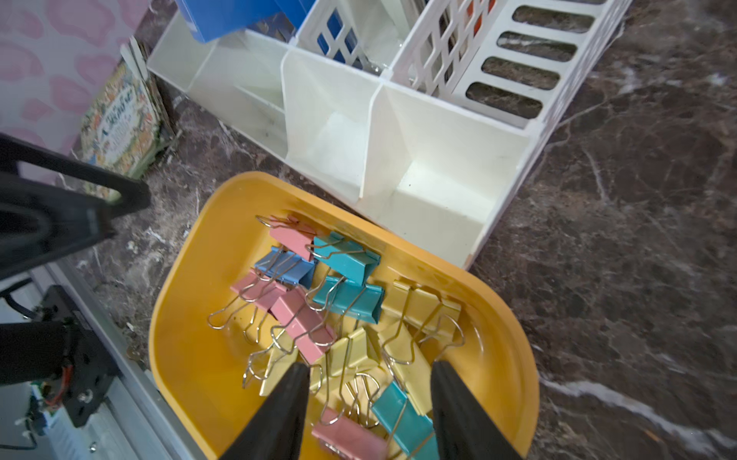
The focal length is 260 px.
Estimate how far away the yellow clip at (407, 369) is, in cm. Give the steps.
Actual span: about 2.3 cm
Edge pixels: (396, 376), (425, 359)
Span in the image = sqrt((425 - 396)^2 + (376 - 359)^2) = 34 px
Distance = focal length * actual span / span in the image = 260 * 2.3 / 34 = 17.6 cm
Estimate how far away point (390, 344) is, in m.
0.186
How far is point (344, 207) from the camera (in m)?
0.234
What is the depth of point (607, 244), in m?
0.165
